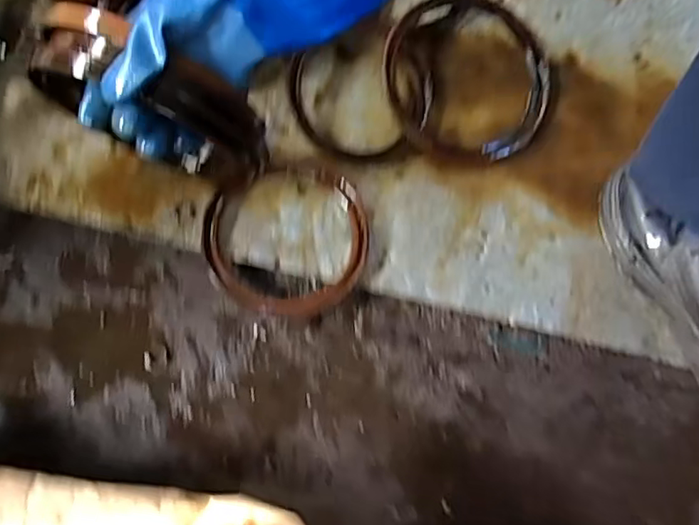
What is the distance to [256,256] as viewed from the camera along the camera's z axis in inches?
21.30

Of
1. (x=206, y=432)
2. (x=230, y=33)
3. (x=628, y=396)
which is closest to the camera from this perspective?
(x=230, y=33)

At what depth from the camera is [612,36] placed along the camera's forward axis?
66.7 centimetres

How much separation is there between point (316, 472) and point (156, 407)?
0.537 feet

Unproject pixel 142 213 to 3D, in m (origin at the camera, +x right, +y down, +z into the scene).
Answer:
(-0.209, -0.049, 0.541)

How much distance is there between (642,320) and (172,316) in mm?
470

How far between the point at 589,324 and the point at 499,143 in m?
0.20

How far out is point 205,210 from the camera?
1.804ft

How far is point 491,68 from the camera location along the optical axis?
2.129 feet

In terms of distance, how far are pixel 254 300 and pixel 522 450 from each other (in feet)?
0.96

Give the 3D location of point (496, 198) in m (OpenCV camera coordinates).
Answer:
(0.153, -0.068, 0.607)

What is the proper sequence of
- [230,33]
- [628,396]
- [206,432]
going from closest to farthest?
1. [230,33]
2. [206,432]
3. [628,396]

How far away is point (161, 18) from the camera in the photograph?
33.1cm

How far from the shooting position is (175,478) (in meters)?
0.51

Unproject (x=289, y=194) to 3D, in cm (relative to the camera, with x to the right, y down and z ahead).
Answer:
(-6.2, -7.0, 56.5)

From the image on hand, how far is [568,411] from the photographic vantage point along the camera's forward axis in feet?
1.90

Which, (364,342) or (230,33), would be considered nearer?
(230,33)

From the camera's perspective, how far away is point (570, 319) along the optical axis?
58.4 centimetres

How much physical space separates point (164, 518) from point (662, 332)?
1.647 feet

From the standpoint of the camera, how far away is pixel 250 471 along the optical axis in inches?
20.68

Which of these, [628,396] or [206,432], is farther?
[628,396]

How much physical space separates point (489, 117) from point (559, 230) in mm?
140

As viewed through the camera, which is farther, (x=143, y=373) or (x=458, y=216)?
(x=458, y=216)
